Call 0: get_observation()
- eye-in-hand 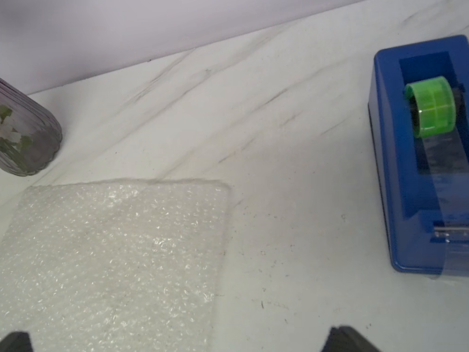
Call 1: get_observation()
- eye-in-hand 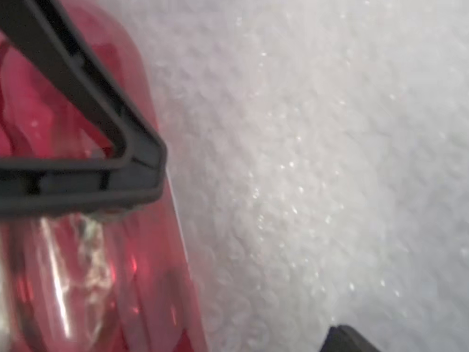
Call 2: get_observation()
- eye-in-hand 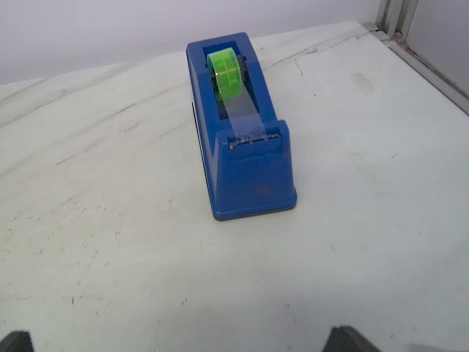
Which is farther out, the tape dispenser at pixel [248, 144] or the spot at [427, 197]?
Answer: spot at [427, 197]
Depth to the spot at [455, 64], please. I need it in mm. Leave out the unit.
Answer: 398
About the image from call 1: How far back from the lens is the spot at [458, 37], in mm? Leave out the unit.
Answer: 142
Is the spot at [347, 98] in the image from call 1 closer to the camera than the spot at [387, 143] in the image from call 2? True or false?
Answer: True.
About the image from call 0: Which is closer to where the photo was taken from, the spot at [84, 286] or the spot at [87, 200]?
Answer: spot at [84, 286]
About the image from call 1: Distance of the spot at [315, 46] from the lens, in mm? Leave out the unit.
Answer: 137
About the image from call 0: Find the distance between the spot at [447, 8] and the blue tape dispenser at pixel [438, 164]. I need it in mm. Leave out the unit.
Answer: 224
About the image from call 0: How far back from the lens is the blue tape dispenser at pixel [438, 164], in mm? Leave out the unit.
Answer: 225
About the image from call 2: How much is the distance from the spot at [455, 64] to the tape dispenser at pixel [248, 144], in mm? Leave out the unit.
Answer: 320
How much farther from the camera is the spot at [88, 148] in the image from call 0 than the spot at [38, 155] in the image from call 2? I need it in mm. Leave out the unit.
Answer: 125
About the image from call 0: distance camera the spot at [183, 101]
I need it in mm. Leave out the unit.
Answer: 409
